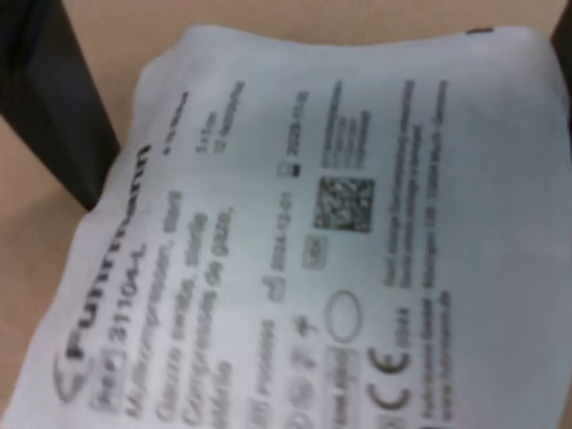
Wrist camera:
How far is point <73, 135> from me, looking through this camera?
0.098 m

In three-dimensional space, how far apart are point <63, 151> and point <73, 135>?
0.003 m

How far off is point <22, 222> from point <391, 23>?
0.104 m

depth from camera for point <386, 30>
0.148 m

